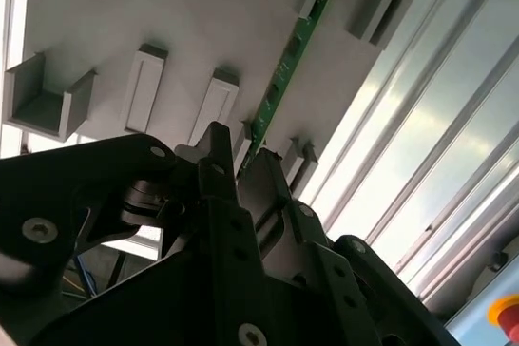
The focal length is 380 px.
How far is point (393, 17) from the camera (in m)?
0.191
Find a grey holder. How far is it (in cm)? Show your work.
Pixel: (36, 110)
Opposite edges: (4, 83), (87, 108)
Apparent size = √((87 − 4)² + (108 − 83)²) = 87 px
Real size ≈ 4.9 cm
Depth = focal length × real size / apparent size = 380 × 4.9 / 87 = 21.4 cm
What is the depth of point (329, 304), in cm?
8.1
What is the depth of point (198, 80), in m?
0.237
